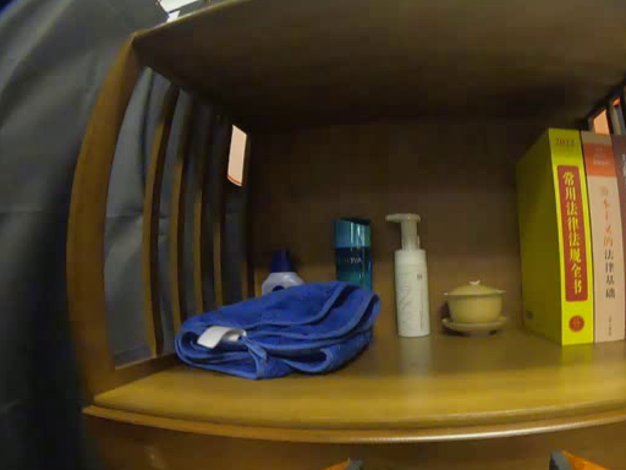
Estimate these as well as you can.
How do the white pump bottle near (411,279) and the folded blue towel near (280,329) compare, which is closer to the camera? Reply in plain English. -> It looks like the folded blue towel is nearer.
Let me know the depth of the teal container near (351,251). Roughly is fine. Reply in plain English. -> It's 0.53 meters away.
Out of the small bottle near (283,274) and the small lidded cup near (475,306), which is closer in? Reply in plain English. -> The small lidded cup is nearer the lens.
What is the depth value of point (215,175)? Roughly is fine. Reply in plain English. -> 0.54 meters from the camera.
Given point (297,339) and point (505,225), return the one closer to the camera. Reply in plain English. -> The closer one is point (297,339).
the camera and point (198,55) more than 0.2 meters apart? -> Yes
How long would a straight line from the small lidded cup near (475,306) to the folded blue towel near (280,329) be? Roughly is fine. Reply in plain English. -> That's roughly 0.25 meters.
